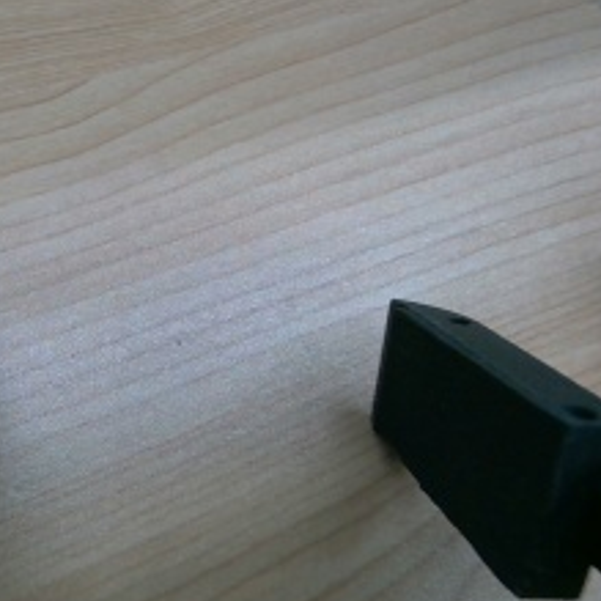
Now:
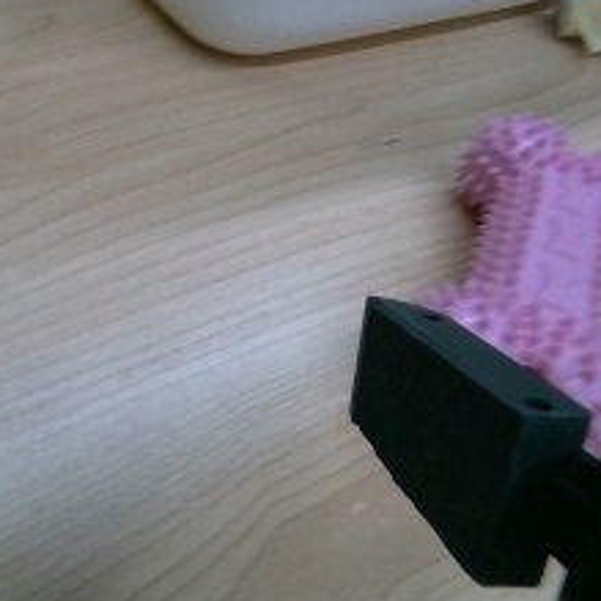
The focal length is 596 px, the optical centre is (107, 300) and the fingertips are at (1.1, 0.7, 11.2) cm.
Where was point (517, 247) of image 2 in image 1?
out of view
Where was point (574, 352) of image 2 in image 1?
out of view
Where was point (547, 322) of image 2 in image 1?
out of view
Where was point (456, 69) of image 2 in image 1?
out of view
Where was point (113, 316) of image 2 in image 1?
[268, 227]
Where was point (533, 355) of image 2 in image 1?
out of view
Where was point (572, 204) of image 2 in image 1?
out of view
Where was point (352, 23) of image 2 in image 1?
out of view
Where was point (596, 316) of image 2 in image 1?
out of view
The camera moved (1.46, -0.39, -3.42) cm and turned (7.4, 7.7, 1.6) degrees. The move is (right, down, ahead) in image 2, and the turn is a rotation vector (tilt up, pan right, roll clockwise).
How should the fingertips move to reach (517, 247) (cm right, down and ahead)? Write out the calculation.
In image 1: out of view, so can't triangulate
Depth ≈ 15.4 cm
Right of the camera = (x - centre x) × depth / focal length = (517 - 107) × 15.4 / 596 = 10.6 cm
Down from the camera = (y - centre y) × depth / focal length = (247 - 300) × 15.4 / 596 = -1.4 cm
Offset = (right, down, depth) - fingertips = (10.6, -1.4, 15.4) - (1.1, 0.7, 11.2) = (9.5, -2.1, 4.2) cm
Is that point where the fingertips would close? no
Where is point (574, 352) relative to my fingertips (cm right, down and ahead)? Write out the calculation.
In image 1: out of view, so can't triangulate
Depth ≈ 13.3 cm
Right of the camera ≈ 10.6 cm
Down from the camera ≈ 1.2 cm
Offset = (right, down, depth) - fingertips = (10.6, 1.2, 13.3) - (1.1, 0.7, 11.2) = (9.5, 0.5, 2.1) cm
Is that point where the fingertips would close? no
